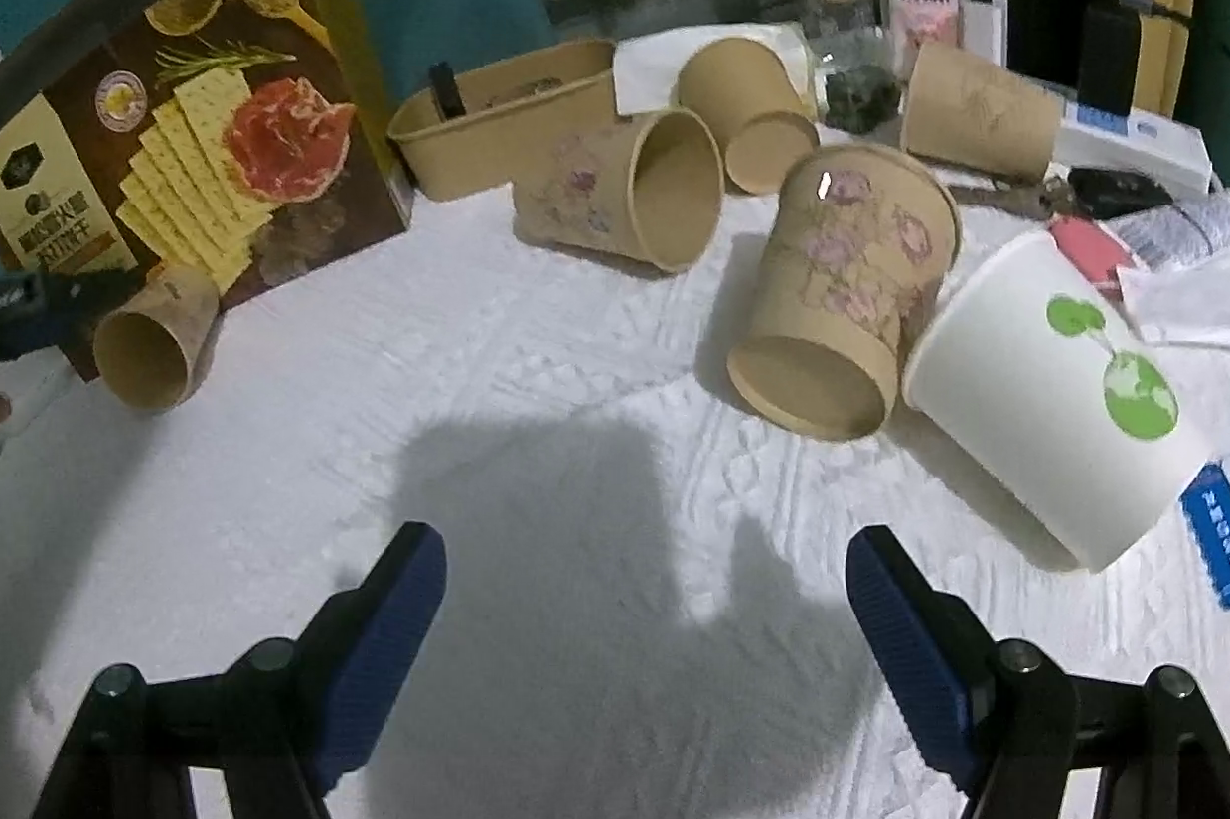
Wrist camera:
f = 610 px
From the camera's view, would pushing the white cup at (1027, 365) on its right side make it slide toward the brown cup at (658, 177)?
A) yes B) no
A) yes
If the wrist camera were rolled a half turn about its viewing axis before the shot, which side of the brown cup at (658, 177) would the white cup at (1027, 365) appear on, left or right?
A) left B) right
A) left
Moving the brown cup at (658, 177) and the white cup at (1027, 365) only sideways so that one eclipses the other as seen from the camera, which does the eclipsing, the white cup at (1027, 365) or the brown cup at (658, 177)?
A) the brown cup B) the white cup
B) the white cup
